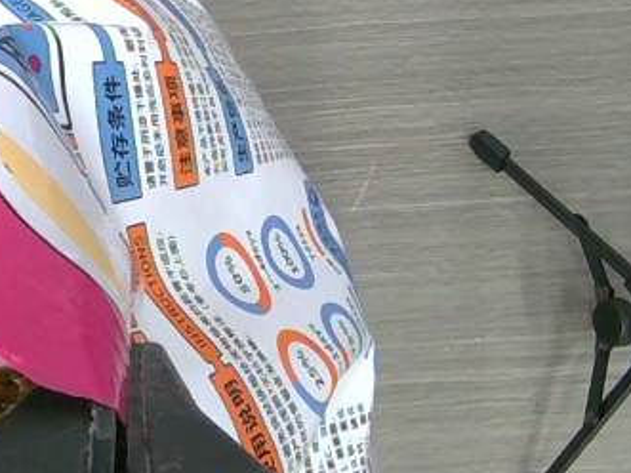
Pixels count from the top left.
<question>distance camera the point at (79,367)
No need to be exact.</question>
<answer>106 mm</answer>
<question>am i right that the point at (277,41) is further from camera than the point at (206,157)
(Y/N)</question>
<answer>Y</answer>
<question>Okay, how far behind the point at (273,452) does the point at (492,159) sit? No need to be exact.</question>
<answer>283 mm</answer>
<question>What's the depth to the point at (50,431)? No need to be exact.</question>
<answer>94 mm</answer>
